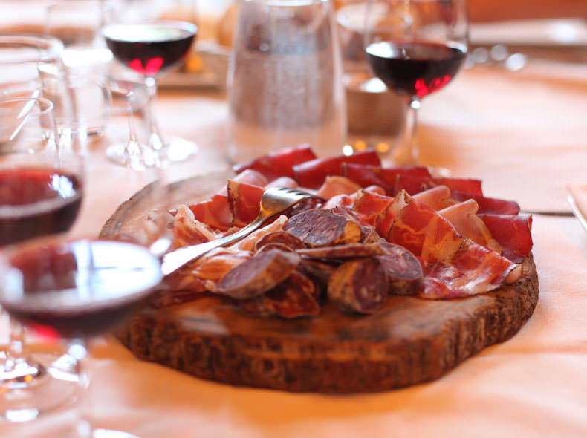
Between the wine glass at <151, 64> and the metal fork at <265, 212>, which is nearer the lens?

the metal fork

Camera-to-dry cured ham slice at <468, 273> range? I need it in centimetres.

73.4 cm

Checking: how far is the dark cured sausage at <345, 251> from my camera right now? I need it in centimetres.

67.6 cm

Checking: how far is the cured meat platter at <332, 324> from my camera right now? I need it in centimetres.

67.1 cm

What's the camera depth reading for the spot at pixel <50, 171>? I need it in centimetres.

63.5 cm

